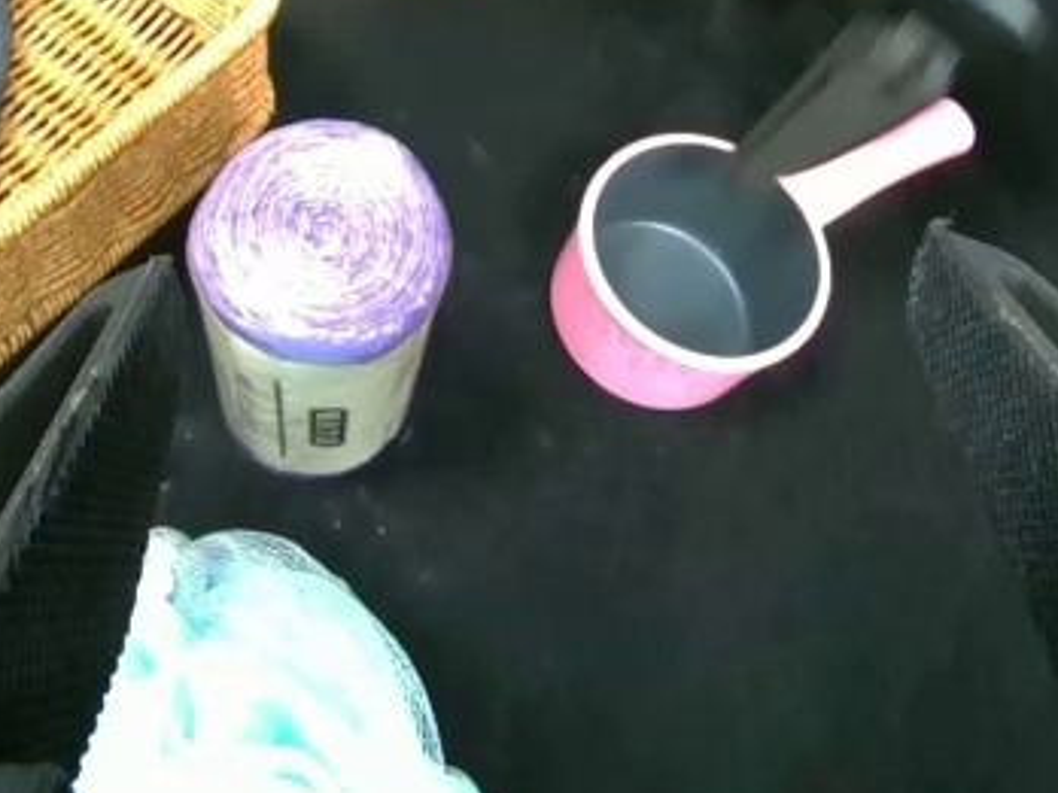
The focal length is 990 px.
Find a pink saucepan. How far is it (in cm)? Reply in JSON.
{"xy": [691, 271], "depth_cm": 37.2}
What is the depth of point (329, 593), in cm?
24.3
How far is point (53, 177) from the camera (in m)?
0.275
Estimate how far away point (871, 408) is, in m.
0.371
